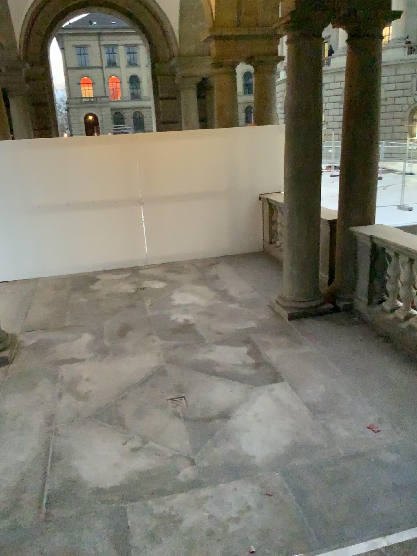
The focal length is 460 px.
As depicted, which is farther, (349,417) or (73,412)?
(73,412)

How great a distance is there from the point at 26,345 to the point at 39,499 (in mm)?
2360

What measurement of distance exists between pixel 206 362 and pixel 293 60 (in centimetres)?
316

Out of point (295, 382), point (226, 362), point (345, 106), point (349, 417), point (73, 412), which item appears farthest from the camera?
point (345, 106)

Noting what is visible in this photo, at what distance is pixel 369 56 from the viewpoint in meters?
4.73

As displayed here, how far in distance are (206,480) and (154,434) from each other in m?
0.63

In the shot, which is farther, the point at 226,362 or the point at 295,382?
the point at 226,362

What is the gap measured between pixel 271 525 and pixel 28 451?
1.80 metres

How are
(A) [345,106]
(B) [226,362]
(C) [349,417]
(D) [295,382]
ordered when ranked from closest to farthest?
1. (C) [349,417]
2. (D) [295,382]
3. (B) [226,362]
4. (A) [345,106]

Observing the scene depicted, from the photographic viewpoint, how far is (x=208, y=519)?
266 cm

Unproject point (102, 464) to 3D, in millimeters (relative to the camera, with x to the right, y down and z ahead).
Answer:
(-718, 1313, 3137)

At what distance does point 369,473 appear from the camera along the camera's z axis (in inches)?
115

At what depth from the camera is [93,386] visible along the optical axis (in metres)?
4.12

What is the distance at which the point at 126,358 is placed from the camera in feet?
15.1

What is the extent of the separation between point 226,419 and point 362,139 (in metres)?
3.28

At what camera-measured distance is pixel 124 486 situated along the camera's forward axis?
2938mm

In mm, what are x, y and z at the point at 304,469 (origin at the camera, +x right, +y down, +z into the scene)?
(626, 1280, 2990)

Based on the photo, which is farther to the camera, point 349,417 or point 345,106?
point 345,106

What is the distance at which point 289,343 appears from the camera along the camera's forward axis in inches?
186

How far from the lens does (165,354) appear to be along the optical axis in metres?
4.68

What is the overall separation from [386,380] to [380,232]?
64.1 inches

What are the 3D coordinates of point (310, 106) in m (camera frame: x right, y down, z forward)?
(1.06, -1.71, 4.75)

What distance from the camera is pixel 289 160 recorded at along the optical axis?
494 cm
